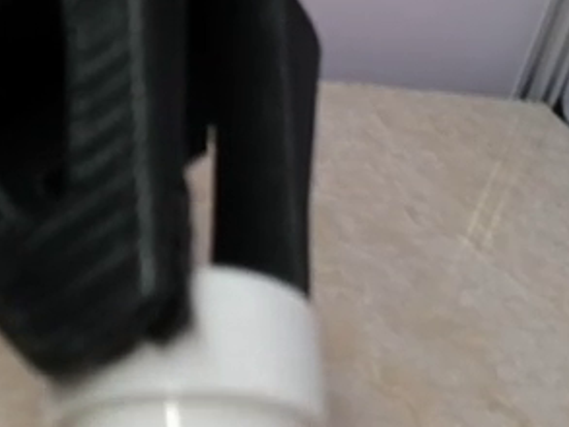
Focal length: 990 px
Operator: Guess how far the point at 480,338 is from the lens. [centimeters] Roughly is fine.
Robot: 56 centimeters.
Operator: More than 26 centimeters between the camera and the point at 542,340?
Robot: Yes.
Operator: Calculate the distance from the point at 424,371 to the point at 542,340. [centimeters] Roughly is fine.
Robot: 10 centimeters.
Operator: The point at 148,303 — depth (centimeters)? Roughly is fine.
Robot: 9 centimeters.
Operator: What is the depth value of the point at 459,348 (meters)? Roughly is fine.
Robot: 0.54 meters.
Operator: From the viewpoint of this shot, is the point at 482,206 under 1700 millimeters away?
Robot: Yes.
